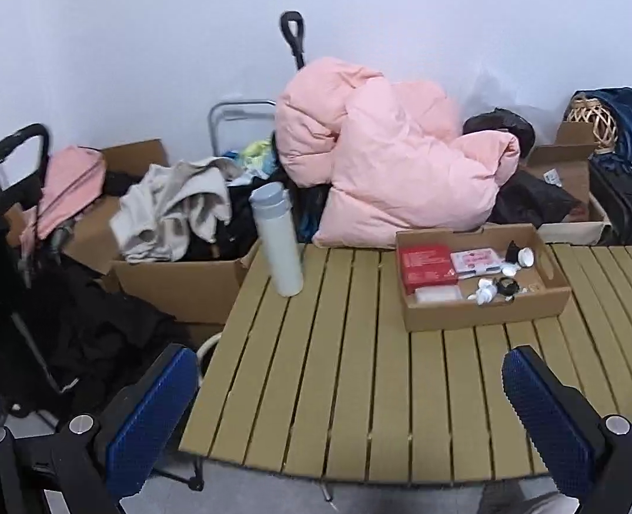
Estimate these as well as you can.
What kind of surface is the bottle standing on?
It is standing on a tan slatted tabletop.

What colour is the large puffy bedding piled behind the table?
Light pink

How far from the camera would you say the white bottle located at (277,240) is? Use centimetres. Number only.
64.0

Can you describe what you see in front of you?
I see a tan slatted table with a pale bottle and a shallow cardboard box holding small items, including a red box. Behind it is a big heap of puffy bedding against a pale wall. Open boxes of clothes and dark fabric are piled to the left, with more belongings on the right.

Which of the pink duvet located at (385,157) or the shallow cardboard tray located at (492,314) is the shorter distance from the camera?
shallow cardboard tray

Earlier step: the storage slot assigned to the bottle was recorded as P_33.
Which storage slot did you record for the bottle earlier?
The storage slot I recorded for the bottle was P_33.

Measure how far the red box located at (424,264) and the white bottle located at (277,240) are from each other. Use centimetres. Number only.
28.4

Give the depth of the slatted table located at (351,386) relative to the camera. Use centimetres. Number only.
54.1

